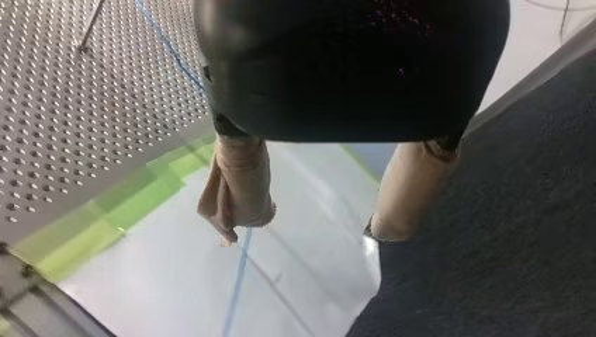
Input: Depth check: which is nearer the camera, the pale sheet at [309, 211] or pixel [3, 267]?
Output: pixel [3, 267]
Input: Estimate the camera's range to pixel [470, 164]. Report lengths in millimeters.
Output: 734
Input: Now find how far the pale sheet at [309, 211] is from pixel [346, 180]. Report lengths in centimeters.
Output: 17.0
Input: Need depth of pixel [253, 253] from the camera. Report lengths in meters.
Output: 0.577
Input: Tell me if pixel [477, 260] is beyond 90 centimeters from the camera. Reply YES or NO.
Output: NO
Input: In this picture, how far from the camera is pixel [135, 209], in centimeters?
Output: 49.1
